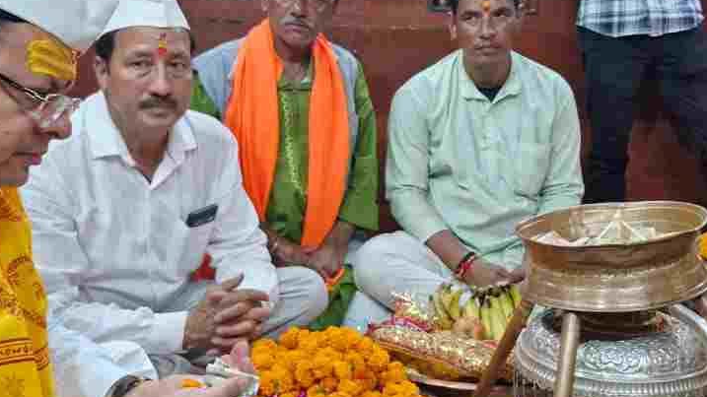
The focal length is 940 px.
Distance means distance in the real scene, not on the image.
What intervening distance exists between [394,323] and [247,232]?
28.3 inches

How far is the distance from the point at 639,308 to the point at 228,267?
1.84m

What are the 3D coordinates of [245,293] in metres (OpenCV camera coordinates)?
(-0.35, 0.31, 3.08)

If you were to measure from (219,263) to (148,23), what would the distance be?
905mm

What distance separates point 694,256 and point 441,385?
1043 mm

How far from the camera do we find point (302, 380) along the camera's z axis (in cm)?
256

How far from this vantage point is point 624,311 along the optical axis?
1.90 m

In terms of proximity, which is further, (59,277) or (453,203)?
(453,203)

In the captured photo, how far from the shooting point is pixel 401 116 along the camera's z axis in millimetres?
4203

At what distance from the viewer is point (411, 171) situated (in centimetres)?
415

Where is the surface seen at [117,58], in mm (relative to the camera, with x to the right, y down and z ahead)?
(-753, -450, 3071)

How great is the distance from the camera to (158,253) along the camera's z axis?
3.28 metres

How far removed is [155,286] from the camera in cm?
326

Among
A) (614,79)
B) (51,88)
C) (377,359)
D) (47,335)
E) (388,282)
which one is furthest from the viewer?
(614,79)

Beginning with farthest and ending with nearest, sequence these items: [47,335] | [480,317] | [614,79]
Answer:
[614,79], [480,317], [47,335]

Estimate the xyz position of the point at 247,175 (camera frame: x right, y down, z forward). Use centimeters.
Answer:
(-46, -10, 415)

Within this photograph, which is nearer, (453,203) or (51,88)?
(51,88)

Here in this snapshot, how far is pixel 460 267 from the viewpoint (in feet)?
12.6

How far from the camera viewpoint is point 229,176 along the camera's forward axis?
3443 millimetres

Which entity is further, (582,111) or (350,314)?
(582,111)

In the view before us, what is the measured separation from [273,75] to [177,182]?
3.47ft

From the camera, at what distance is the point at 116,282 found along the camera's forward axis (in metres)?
3.22

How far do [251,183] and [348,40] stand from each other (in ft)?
4.33
